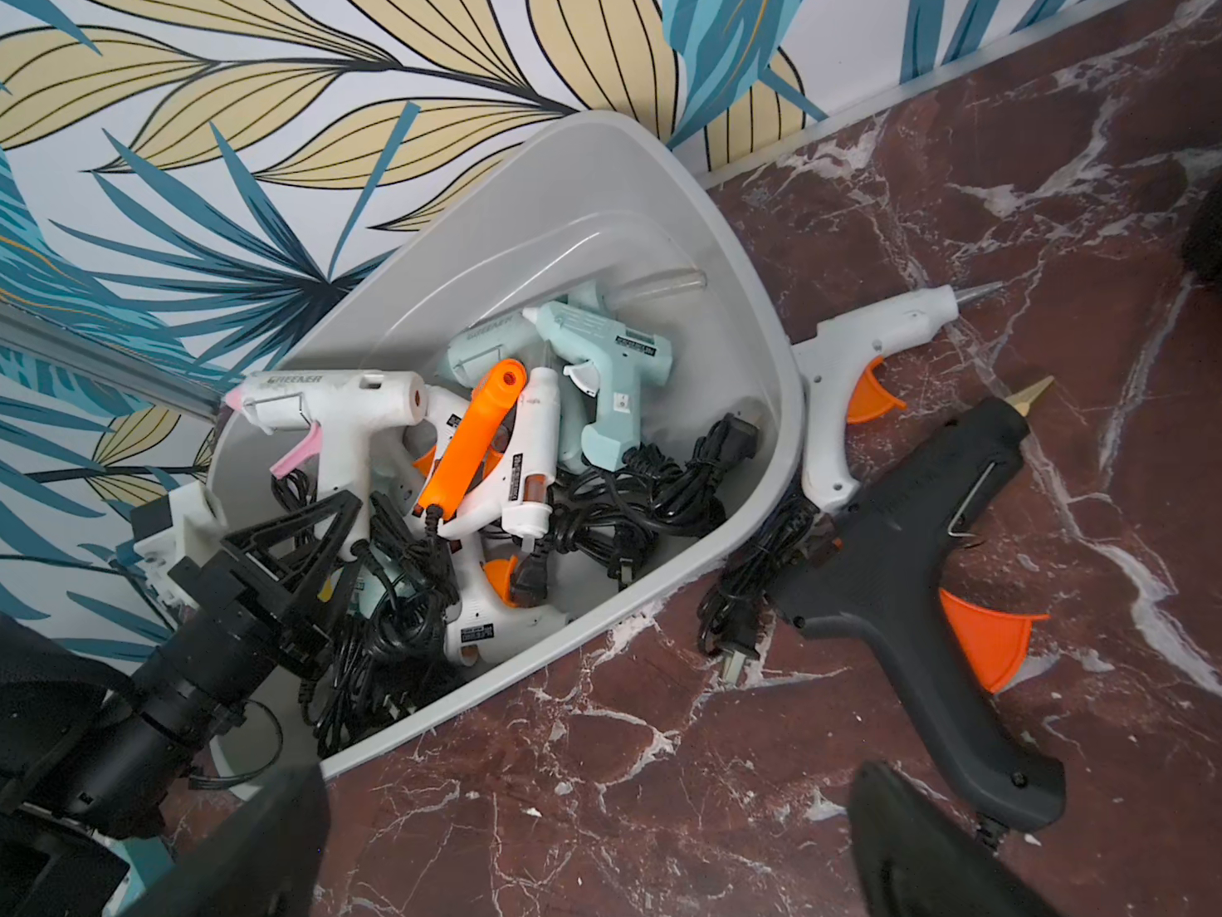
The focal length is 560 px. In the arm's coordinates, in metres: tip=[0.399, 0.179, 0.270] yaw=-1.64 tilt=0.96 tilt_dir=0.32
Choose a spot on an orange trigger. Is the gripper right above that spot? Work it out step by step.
Orange trigger: pixel (991, 633)
Going straight down, the gripper lands at: (809, 753)
Error right in the picture ≈ 0.091 m
Error up in the picture ≈ 0.050 m
Picture right, in the arm's axes = (cos(yaw), sin(yaw)) = (cos(-1.64), sin(-1.64)) = (-0.069, -0.998)
Picture up, in the arm's axes = (-sin(yaw), cos(yaw)) = (0.998, -0.069)
Move = error right × picture right + error up × picture up = 0.091 × (-0.069, -0.998) + 0.050 × (0.998, -0.069) = (0.044, -0.094) m
New position = tip + move = (0.399, 0.179) + (0.044, -0.094) = (0.443, 0.085) m
Length of the move = √(0.044² + (-0.094)²) = 0.104 m
Lined up (within 0.02 m)? 0.104 ≥ 0.02, so no
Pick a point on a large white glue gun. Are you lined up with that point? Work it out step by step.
Large white glue gun: pixel (333, 404)
Going straight down, the gripper lands at: (809, 753)
Error right in the picture ≈ -0.321 m
Error up in the picture ≈ 0.233 m
Picture right, in the arm's axes = (cos(yaw), sin(yaw)) = (cos(-1.64), sin(-1.64)) = (-0.069, -0.998)
Picture up, in the arm's axes = (-sin(yaw), cos(yaw)) = (0.998, -0.069)
Move = error right × picture right + error up × picture up = -0.321 × (-0.069, -0.998) + 0.233 × (0.998, -0.069) = (0.255, 0.304) m
New position = tip + move = (0.399, 0.179) + (0.255, 0.304) = (0.654, 0.483) m
Length of the move = √(0.255² + 0.304²) = 0.397 m
Lined up (within 0.02 m)? 0.397 ≥ 0.02, so no
